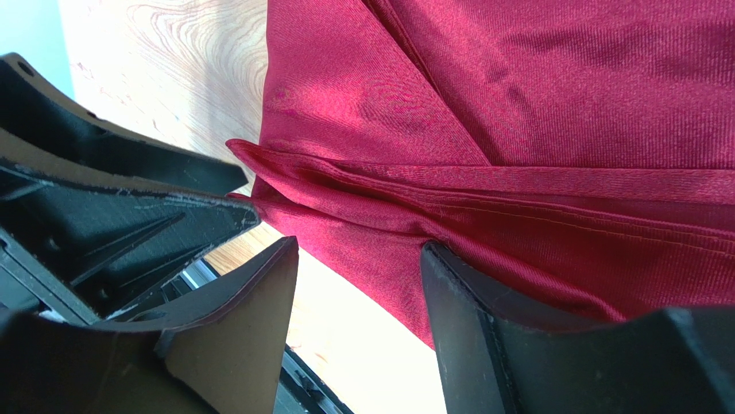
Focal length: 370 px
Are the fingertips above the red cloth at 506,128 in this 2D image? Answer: no
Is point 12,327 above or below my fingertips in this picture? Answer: below
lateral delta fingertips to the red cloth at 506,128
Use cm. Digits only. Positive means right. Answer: +4.8
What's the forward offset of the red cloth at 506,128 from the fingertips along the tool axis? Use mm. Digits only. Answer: 16
